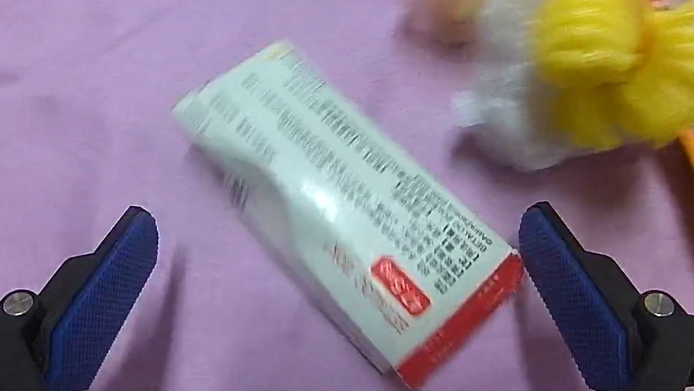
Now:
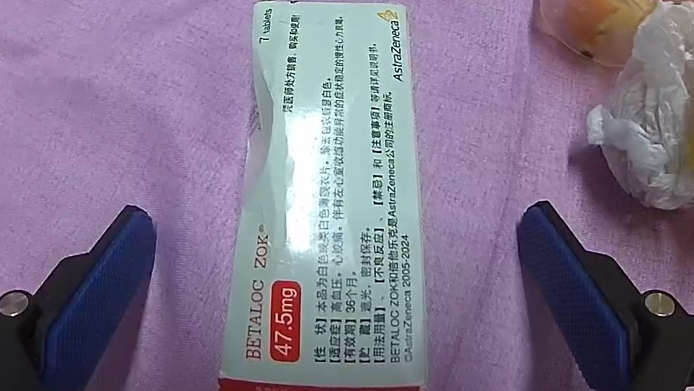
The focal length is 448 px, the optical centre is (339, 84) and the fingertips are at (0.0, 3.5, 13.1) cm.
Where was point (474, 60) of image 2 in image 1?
[341, 64]
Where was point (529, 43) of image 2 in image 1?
[397, 45]
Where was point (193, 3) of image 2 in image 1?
[128, 37]
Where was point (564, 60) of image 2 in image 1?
[432, 53]
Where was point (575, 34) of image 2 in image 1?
[442, 27]
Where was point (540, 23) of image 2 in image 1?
[413, 23]
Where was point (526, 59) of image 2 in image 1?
[392, 57]
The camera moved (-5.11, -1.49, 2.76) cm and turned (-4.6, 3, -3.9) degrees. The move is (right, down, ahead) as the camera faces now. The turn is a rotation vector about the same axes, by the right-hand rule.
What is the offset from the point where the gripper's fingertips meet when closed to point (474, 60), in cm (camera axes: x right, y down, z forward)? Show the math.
Match in image 1: (341, 64)
Lens distortion: small
With the camera's turn undone = (341, 64) rotated by (4.6, -3, 3.9) degrees = (320, 27)
Disparity in x = 320 - 474 = -154 px
Pixels from centre = 320 - 339 = -19 px
Depth = (focal length × move right - pixels from centre × move ahead) / disparity = (448 × (-5.11) - (-19) × 2.76) / (-154) = (-2289.28 - (-52.44)) / (-154) = -2236.84 / (-154) = 14.5 cm
Right of the camera = (x - centre x) × depth / focal length = (474 - 339) × 14.5 / 448 = 4.4 cm
Down from the camera = (y - centre y) × depth / focal length = (60 - 84) × 14.5 / 448 = -0.8 cm
From the fingertips = (right, down, depth) - fingertips = (4.4, -0.8, 14.5) - (0.0, 3.5, 13.1) = (4.4, -4.3, 1.4) cm
Would the fingertips close on that exact spot? no
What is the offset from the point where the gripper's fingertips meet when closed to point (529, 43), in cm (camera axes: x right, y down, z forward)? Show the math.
Match in image 1: (397, 45)
Lens distortion: too large to triangulate
Depth ≈ 14.3 cm
Right of the camera ≈ 6.5 cm
Down from the camera ≈ -1.4 cm
From the fingertips = (right, down, depth) - fingertips = (6.5, -1.4, 14.3) - (0.0, 3.5, 13.1) = (6.5, -4.9, 1.2) cm
Would the fingertips close on that exact spot? no
